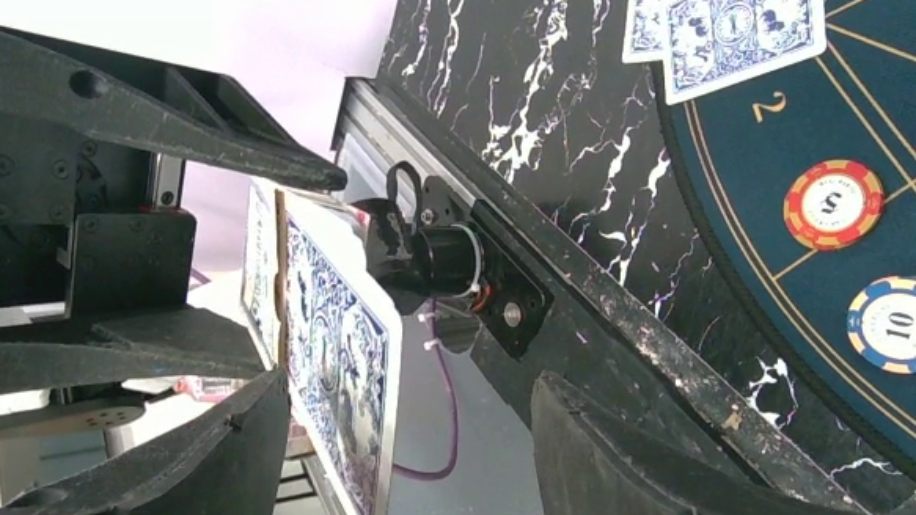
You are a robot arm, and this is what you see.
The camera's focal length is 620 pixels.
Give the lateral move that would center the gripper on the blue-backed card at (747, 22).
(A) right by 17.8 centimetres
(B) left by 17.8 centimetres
(A)

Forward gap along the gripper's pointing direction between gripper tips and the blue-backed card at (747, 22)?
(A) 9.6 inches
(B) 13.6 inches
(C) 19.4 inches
(A)

